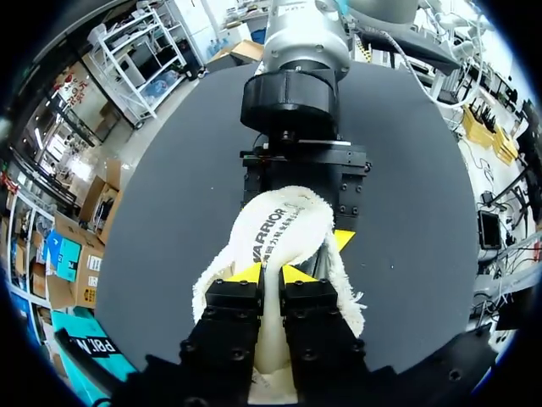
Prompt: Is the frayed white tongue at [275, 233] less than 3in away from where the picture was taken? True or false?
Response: False.

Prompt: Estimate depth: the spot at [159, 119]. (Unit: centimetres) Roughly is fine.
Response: 209cm.

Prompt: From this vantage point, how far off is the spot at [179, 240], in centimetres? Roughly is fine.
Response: 22cm.

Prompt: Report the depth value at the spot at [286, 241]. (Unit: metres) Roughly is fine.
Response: 0.11m.

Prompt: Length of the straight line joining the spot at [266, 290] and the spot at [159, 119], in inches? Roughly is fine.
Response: 114in.

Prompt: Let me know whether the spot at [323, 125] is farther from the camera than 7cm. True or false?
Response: True.

